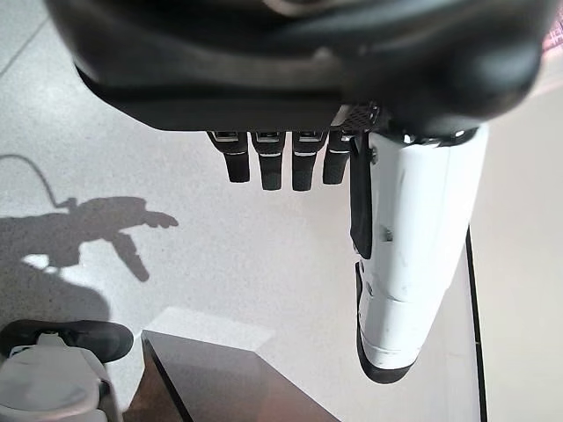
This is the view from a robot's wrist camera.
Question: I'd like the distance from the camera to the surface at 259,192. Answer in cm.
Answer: 78.4 cm or so.

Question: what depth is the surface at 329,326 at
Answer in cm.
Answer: It's about 86.1 cm away.

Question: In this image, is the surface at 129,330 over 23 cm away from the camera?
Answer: yes

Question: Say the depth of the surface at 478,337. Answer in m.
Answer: It's roughly 1.515 m from the lens.

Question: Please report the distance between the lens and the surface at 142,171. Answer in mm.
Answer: 593 mm or so.

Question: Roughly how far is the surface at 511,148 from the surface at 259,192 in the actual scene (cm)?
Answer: Estimated: 163.9 cm.

